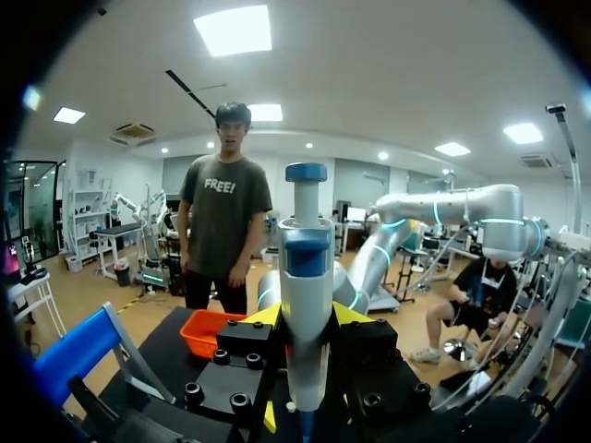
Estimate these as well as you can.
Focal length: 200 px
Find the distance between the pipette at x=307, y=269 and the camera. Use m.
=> around 0.080 m
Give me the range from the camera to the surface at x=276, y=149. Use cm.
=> around 457.6 cm
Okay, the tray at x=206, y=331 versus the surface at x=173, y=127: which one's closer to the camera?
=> the tray at x=206, y=331
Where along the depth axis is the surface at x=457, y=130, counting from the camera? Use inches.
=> around 84.0 in
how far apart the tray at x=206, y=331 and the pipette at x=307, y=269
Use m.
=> around 0.669 m
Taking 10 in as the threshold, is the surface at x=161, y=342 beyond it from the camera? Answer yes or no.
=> yes
